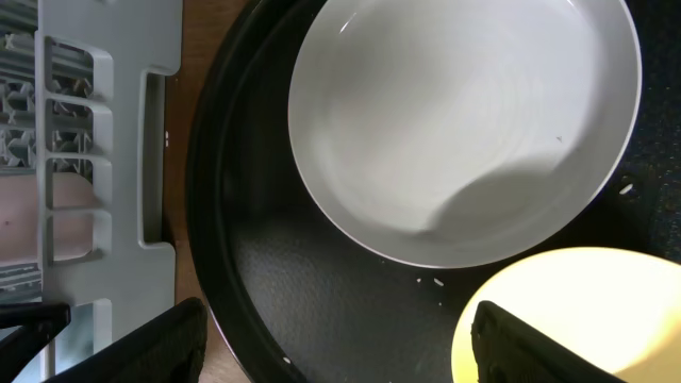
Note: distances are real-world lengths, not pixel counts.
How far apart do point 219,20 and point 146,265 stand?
0.222m

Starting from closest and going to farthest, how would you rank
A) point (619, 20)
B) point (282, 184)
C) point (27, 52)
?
point (619, 20) < point (282, 184) < point (27, 52)

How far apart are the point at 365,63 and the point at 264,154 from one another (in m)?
0.103

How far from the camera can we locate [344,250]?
0.243 metres

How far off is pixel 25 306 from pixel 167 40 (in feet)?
0.746

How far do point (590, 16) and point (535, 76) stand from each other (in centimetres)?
3.5

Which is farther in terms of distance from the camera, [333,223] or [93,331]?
[93,331]

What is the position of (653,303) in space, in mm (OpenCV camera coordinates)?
(153, 55, 165)

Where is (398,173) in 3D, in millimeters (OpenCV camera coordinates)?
(39, -11, 222)

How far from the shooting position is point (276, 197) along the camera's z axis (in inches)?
10.50

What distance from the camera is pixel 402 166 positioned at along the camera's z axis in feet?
0.726

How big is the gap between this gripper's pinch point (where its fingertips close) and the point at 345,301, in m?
0.156

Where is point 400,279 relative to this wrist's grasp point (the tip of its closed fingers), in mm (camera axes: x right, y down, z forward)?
(41, 23, 131)

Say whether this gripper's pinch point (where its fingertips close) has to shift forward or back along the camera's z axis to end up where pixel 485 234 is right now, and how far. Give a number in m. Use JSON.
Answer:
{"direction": "forward", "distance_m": 0.105}

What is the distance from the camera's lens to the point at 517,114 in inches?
7.53

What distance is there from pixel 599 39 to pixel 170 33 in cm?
31.2

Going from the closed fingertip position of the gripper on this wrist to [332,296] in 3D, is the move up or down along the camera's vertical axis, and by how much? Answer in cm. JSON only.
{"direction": "down", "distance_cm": 4.1}

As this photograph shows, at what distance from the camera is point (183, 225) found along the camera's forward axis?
12.47 inches

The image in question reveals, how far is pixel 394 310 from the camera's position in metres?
0.229

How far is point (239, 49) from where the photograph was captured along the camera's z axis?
10.31 inches

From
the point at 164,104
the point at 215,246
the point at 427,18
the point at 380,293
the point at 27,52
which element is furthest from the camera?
the point at 27,52

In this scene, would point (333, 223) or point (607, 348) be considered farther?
point (333, 223)

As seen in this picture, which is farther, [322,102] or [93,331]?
[93,331]

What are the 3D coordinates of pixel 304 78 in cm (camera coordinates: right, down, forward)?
(-2.2, -7.6, 23.5)

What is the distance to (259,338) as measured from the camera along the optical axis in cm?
27.6

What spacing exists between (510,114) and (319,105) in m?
0.120

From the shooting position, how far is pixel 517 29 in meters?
0.189
